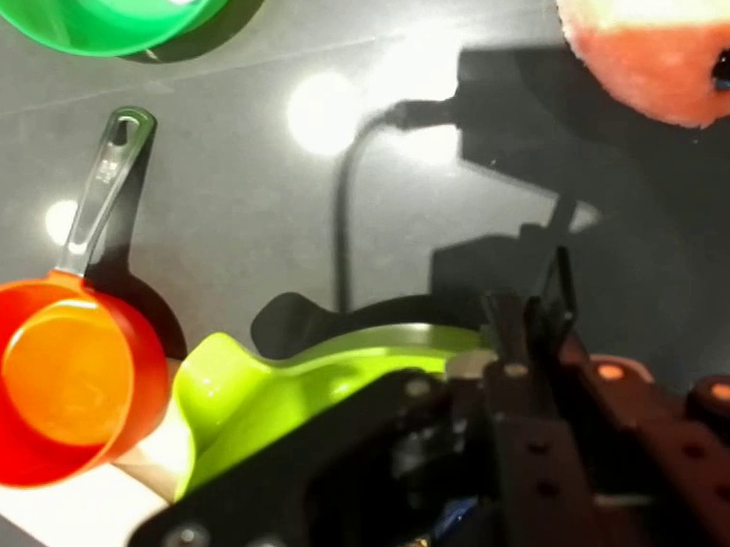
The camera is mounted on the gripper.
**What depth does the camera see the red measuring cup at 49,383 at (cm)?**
35.9

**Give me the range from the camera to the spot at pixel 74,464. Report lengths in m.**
0.336

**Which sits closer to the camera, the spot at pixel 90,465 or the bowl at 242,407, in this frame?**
bowl at 242,407

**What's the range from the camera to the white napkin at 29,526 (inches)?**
15.7

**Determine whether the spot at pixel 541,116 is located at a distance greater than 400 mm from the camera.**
no

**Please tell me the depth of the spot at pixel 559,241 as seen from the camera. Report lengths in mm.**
305

